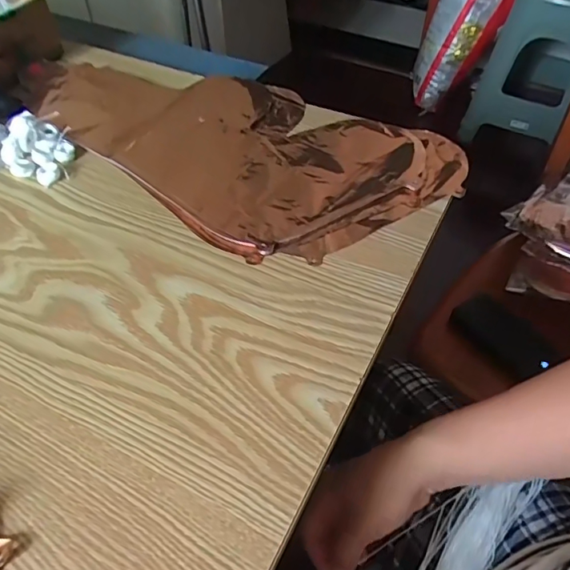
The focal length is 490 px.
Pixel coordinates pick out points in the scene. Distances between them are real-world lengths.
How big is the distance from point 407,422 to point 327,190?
0.887ft

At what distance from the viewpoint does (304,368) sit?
1.078ft

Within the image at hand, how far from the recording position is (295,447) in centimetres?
29.3

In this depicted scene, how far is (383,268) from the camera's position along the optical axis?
384 mm

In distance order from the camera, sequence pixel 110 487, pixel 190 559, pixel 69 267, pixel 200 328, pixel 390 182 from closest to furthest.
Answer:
1. pixel 190 559
2. pixel 110 487
3. pixel 200 328
4. pixel 69 267
5. pixel 390 182

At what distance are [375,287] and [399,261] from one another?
34 mm

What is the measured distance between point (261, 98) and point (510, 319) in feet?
1.613

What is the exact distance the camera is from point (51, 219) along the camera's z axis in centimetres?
43.3

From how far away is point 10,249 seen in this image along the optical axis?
1.348ft

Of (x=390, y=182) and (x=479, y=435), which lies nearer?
(x=479, y=435)

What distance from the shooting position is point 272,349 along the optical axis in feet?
1.112

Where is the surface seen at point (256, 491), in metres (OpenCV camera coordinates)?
(-0.016, 0.116, 0.277)

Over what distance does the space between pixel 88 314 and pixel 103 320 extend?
0.56 inches

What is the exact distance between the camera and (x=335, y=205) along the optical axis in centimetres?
43.1

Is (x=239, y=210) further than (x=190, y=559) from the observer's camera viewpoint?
Yes

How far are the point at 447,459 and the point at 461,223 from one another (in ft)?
5.997

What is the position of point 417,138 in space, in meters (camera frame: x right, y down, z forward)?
(0.132, -0.146, 0.493)

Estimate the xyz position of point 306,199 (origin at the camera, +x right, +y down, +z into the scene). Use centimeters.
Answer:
(1.9, -7.6, 43.9)

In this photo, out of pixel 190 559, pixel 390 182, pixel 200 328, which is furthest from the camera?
pixel 390 182

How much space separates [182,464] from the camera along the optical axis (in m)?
0.289

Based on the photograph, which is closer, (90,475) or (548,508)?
(90,475)

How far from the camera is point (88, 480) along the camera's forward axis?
28.5 centimetres

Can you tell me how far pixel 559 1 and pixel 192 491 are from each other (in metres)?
1.906
